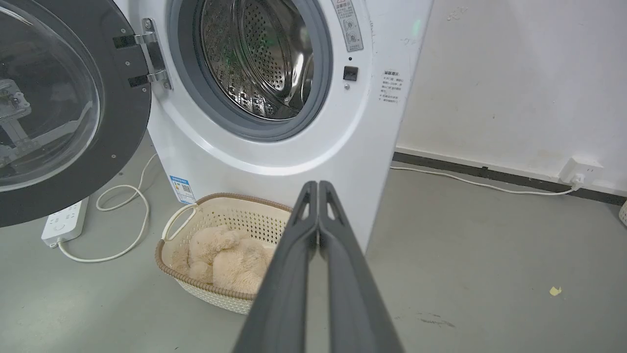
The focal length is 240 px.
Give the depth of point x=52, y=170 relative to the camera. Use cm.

38

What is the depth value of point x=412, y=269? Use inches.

25

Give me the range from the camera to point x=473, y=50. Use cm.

73

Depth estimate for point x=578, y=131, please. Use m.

0.76

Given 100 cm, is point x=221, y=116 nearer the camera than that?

Yep

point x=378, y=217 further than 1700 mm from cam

Nope

